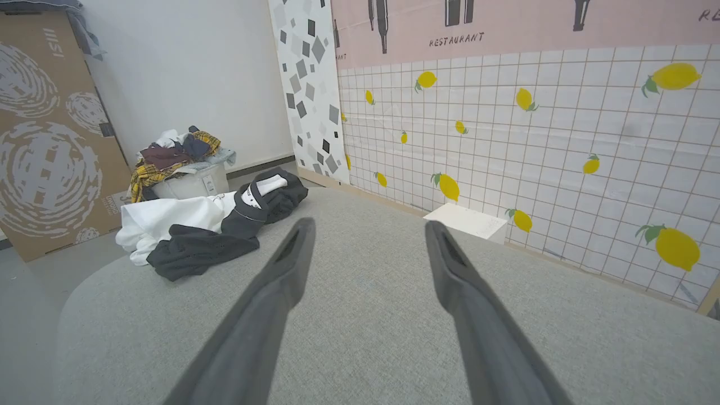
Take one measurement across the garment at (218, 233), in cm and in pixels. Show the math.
Real size: about 26.7 cm
Opposite edges: (155, 271), (302, 185)
Apparent size = sqrt((302 - 155)^2 + (271 - 185)^2) = 170 px
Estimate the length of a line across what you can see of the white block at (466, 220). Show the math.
Real size: about 21.8 cm
Opposite edges: (434, 210), (505, 232)
Apparent size = sqrt((505 - 434)^2 + (232 - 210)^2) = 74 px
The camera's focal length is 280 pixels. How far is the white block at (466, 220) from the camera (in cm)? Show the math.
Depth = focal length * real size / apparent size = 280 * 21.8 / 74 = 82.5 cm
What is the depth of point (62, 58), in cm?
107.2
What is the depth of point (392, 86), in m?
0.98
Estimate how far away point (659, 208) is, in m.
0.56
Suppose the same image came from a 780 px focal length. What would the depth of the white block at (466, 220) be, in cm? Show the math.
Depth = focal length * real size / apparent size = 780 * 21.8 / 74 = 229.8 cm
